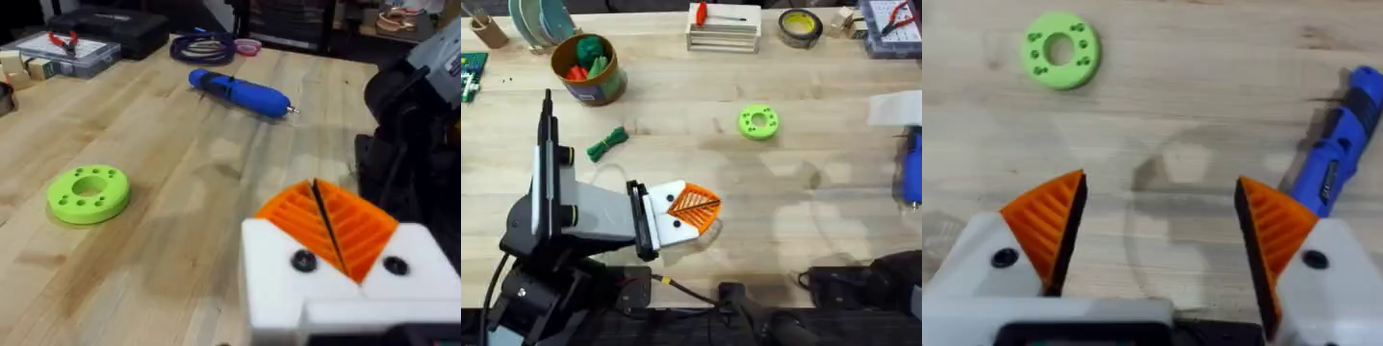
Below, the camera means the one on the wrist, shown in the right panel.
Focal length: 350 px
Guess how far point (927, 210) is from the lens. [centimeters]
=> I'd say 44.1 centimeters.
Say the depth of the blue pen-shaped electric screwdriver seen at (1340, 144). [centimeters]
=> Around 38.5 centimeters.
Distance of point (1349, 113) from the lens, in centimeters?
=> Roughly 37.8 centimeters from the viewpoint.
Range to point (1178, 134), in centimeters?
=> About 42.2 centimeters from the camera.
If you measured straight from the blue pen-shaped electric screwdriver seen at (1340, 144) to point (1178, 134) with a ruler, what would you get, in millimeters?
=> That's roughly 178 millimeters.
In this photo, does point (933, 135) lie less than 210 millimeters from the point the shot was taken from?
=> no
